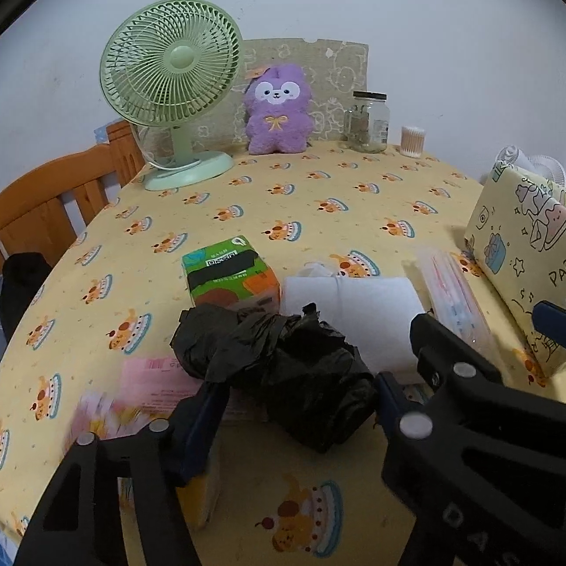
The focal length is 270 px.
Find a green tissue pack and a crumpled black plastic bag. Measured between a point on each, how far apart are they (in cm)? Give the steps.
Green tissue pack: pixel (230, 277), depth ≈ 15.2 cm
Crumpled black plastic bag: pixel (283, 360), depth ≈ 10.1 cm
Offset across the image ≈ 5.0 cm
Depth offset = 15.2 - 10.1 = 5.1 cm
Straight-line distance = √(offset across the image² + depth offset²) = √(5.0² + 5.1²) = 7.1 cm
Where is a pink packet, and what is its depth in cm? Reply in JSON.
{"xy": [152, 382], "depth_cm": 12.9}
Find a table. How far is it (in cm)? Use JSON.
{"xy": [340, 207], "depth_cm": 29.0}
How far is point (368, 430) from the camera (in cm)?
11.9
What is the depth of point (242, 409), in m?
0.12
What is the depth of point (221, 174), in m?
0.40
